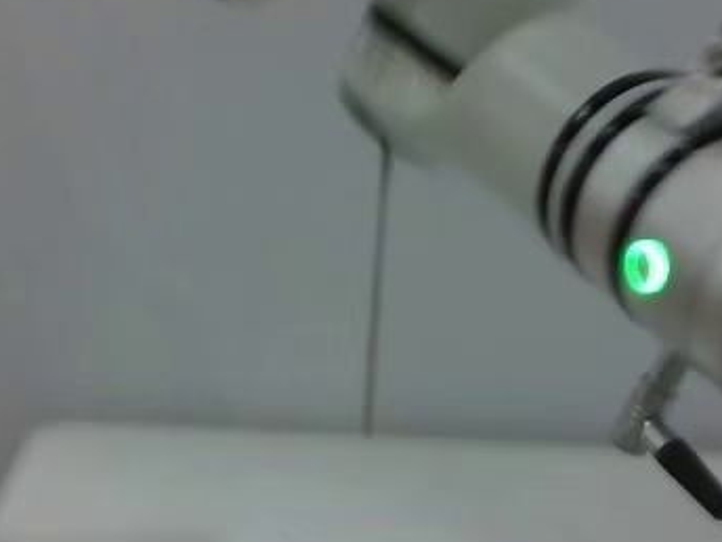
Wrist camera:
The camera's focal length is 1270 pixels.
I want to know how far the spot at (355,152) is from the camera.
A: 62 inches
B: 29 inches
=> B
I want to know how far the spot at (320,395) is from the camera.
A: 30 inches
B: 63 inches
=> A
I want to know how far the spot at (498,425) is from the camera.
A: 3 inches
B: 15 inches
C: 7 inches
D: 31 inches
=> D
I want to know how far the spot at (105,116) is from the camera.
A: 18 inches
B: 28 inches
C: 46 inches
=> B
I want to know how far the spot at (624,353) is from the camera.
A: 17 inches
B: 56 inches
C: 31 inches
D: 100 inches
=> C
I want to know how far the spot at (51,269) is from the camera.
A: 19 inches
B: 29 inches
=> B
